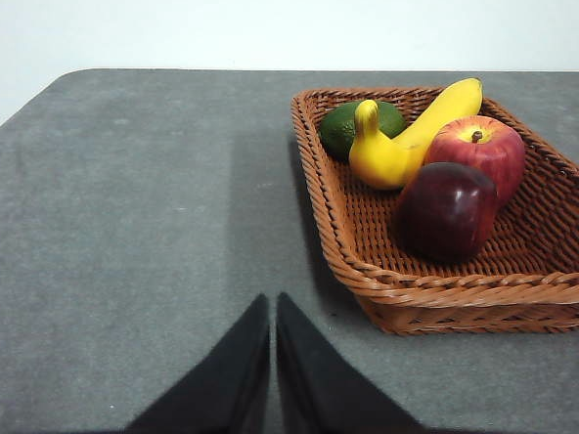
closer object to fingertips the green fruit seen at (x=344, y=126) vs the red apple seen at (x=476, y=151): the red apple
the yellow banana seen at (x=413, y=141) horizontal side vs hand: right
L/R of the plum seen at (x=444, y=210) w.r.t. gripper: right
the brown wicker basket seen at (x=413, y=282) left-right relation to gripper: right
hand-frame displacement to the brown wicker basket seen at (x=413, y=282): right by 2.6 inches, down by 1.6 inches and forward by 3.2 inches
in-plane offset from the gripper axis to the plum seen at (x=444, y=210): right by 4.2 inches and down by 1.3 inches
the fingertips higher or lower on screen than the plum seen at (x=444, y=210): lower
